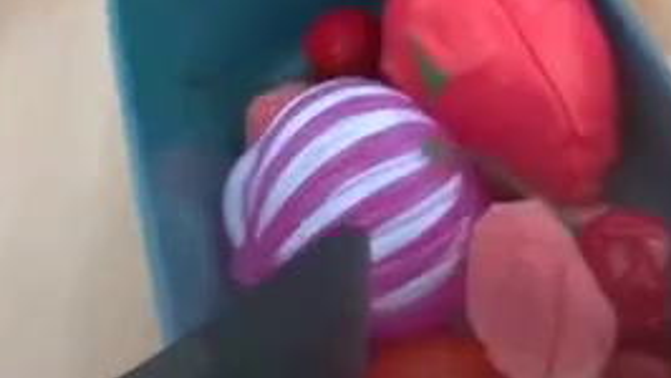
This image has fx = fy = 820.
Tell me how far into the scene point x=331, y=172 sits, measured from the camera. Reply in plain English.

I'd say 150 millimetres.

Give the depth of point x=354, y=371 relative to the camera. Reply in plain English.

That's 96 millimetres.

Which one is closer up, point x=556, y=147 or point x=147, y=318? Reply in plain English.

Point x=556, y=147 sits closer.

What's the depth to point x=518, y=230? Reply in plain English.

Looks like 142 millimetres.

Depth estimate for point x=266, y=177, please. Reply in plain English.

That's 156 millimetres.

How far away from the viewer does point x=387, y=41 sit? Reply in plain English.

Estimated at 180 millimetres.

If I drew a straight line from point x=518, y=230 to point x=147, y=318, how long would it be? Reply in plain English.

Somewhere around 111 millimetres.

